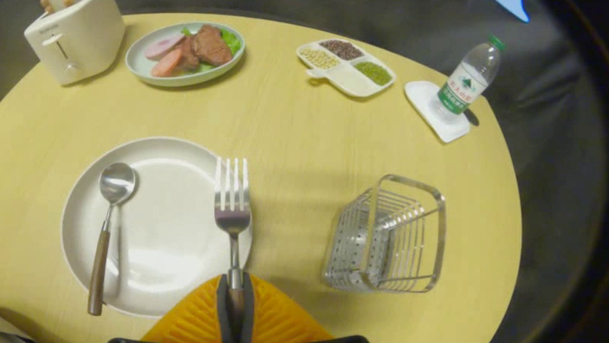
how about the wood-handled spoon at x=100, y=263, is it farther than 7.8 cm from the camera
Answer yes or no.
Yes.

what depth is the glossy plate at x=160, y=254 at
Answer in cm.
22 cm.

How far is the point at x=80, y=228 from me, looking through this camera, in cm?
19 cm.

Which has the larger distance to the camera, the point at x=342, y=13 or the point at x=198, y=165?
The point at x=342, y=13.

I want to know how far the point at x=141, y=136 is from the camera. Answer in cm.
28 cm.

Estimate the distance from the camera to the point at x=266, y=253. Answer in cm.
25 cm.

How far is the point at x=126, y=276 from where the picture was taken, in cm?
19 cm.

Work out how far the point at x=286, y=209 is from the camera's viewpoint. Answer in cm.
28 cm.

